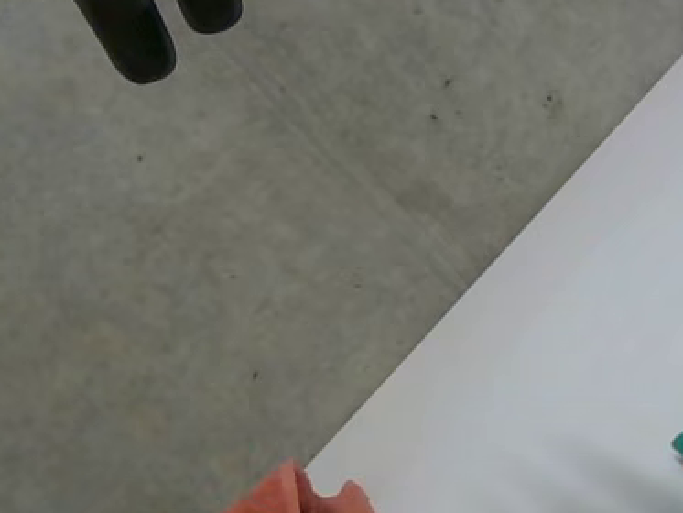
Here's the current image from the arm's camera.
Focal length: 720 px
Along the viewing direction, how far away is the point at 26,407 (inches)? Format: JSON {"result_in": 26.4}
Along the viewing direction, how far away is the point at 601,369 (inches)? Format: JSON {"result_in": 17.1}
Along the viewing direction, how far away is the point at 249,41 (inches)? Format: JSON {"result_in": 27.3}
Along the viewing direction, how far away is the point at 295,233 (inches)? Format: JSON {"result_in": 28.0}
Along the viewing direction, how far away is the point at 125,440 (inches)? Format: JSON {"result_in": 27.1}
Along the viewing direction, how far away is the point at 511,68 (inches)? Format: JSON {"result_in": 29.4}
